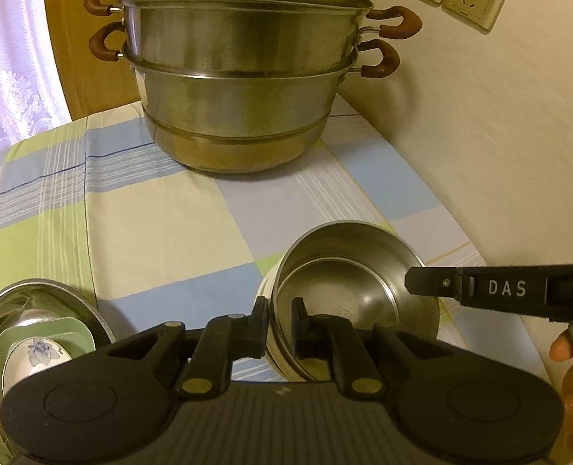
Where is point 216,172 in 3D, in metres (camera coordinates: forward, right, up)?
(0.358, -0.089, 0.077)

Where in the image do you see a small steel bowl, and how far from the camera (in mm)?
[348,281], 214 mm

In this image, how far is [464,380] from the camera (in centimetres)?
5.4

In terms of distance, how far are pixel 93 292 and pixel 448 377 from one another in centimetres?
30.3

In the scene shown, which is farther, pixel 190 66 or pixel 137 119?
pixel 137 119

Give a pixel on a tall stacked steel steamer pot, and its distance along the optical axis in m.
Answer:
(243, 96), 0.248 m

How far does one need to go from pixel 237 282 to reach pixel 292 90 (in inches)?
7.80

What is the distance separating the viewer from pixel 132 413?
4.5cm

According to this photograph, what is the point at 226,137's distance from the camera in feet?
0.937

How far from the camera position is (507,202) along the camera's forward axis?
0.302 m

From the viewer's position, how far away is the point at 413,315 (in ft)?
0.610

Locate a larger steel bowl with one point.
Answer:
(3,313)

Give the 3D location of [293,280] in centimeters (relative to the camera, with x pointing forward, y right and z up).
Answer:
(20.4, 0.5, -3.4)

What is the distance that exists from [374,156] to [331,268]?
28.1cm

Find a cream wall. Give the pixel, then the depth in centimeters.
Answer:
(502, 123), 27.3 centimeters

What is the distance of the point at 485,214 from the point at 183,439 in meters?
0.432

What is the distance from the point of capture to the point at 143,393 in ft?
0.172

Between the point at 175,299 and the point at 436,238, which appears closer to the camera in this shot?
the point at 175,299

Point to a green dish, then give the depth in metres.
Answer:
[70,329], 0.209 metres

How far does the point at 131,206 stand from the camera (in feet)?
1.010

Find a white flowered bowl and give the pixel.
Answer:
(38,352)

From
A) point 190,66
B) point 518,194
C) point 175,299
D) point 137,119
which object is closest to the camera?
point 190,66

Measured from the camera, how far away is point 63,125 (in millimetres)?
375
